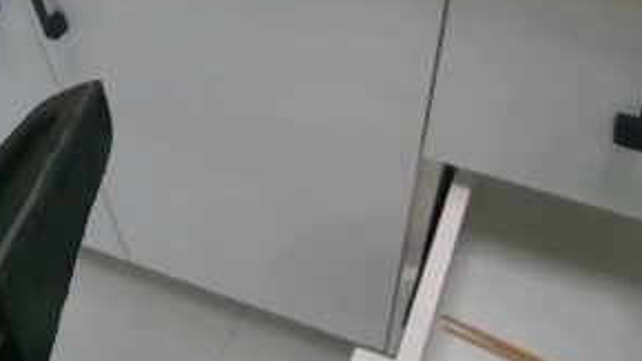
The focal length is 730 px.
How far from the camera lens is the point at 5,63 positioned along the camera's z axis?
634 millimetres

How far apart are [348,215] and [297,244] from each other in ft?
0.306

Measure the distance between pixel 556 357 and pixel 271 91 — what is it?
34.0 centimetres

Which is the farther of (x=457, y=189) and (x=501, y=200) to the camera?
(x=501, y=200)

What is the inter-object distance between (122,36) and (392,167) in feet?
0.757

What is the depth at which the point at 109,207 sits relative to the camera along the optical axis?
792mm

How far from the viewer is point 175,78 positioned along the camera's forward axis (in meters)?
0.564

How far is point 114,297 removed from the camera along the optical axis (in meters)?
0.953

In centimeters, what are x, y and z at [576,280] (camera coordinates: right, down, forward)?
(23.9, 9.2, 67.8)

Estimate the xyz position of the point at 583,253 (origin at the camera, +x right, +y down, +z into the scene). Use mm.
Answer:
(254, 70, 698)

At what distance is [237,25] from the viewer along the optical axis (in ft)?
1.609

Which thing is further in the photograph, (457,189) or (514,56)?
(457,189)

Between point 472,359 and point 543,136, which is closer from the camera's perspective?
point 543,136

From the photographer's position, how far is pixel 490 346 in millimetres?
629

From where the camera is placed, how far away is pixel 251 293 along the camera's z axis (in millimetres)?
851

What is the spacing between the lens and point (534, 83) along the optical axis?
0.446 metres

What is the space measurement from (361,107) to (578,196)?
17.3 centimetres
